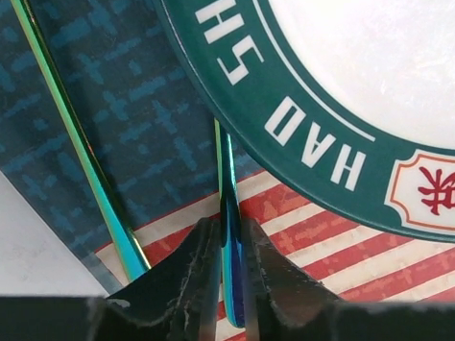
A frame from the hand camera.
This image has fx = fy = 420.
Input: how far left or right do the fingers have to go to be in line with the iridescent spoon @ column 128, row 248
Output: Left: 37 mm.
